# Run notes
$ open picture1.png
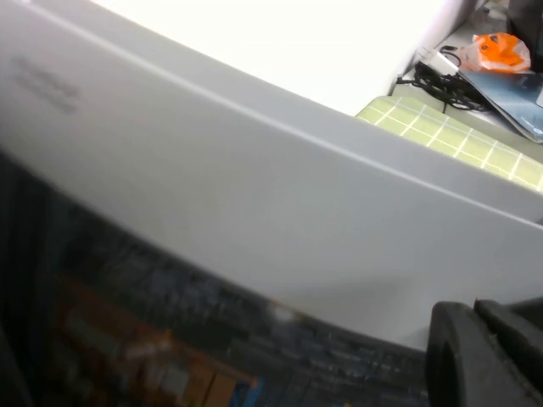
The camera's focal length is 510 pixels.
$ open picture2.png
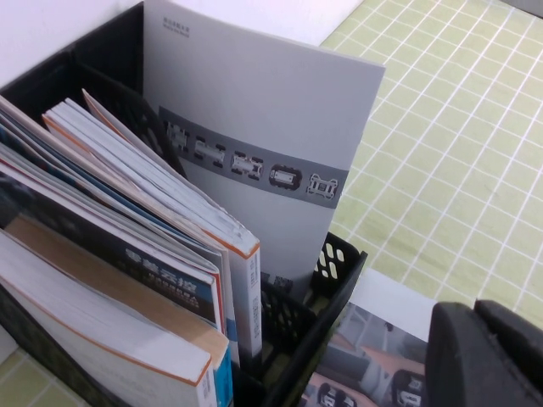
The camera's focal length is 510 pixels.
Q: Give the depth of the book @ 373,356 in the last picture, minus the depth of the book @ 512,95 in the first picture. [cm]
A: -45.3cm.
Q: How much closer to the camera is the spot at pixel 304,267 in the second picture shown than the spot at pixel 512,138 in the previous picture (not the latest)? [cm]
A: 32.6cm.
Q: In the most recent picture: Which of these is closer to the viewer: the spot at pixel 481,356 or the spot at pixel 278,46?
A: The spot at pixel 481,356.
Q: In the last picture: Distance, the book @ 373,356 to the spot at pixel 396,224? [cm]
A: 22.4cm.
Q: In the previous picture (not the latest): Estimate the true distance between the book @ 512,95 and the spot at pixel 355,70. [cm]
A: 42.5cm.
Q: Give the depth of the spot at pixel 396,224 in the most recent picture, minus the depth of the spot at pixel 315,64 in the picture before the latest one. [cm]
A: 15.4cm.
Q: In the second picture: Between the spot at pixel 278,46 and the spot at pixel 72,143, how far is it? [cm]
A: 16.8cm.
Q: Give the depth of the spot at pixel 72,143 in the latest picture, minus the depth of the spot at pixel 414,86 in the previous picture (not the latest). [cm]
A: -59.8cm.
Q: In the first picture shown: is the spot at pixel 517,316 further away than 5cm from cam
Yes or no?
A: Yes.
